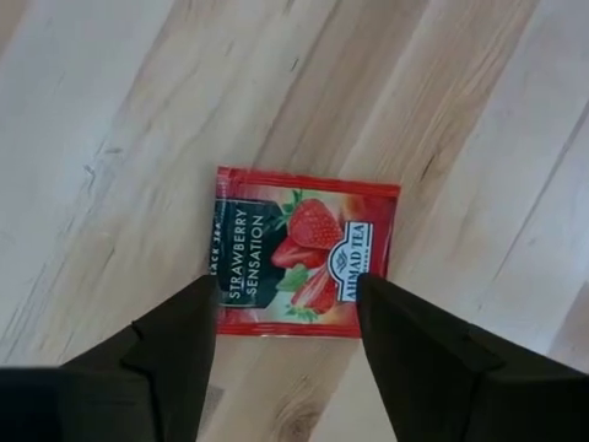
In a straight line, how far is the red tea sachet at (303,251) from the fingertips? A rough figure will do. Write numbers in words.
Five centimetres
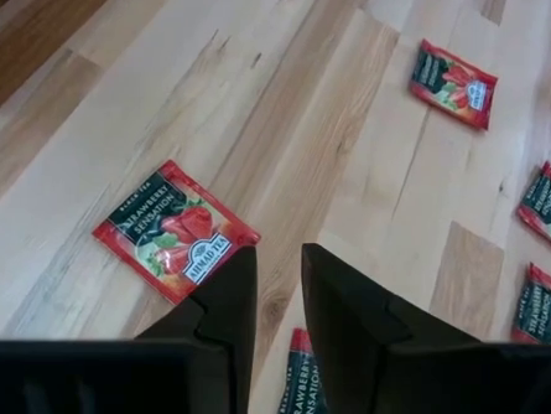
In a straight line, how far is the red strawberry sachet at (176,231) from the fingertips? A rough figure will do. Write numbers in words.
Fourteen centimetres
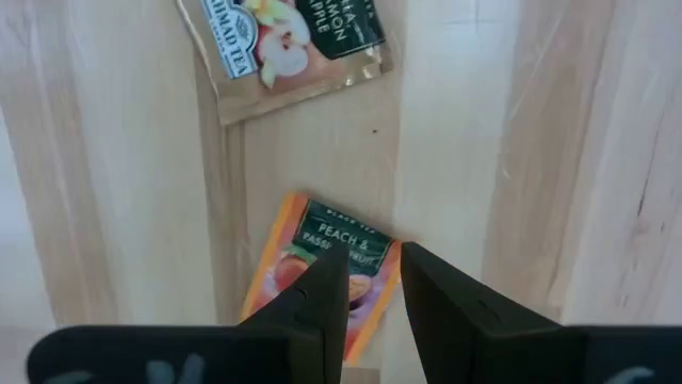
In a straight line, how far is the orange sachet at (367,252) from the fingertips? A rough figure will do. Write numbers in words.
Five centimetres
